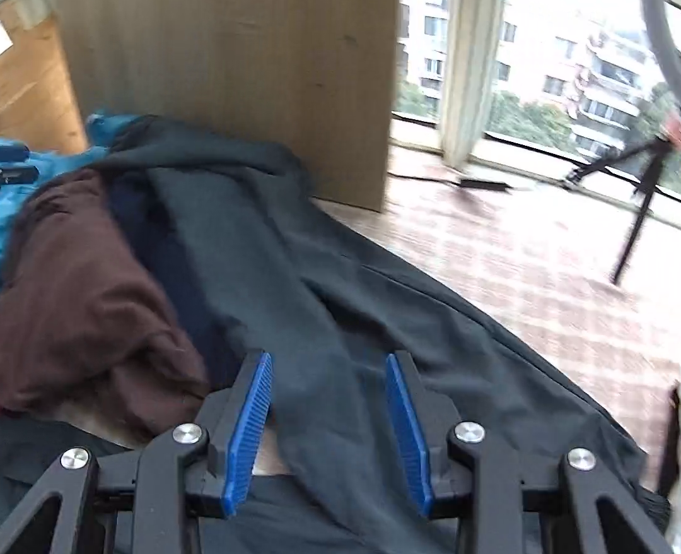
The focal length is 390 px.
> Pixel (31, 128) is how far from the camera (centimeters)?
about 48.8 centimeters
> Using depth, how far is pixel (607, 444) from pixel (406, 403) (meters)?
about 0.306 meters
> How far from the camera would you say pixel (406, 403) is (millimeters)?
about 92 millimeters
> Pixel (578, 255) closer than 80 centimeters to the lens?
yes
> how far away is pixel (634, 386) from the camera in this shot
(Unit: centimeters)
about 31.3 centimeters
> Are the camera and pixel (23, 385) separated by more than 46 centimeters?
no
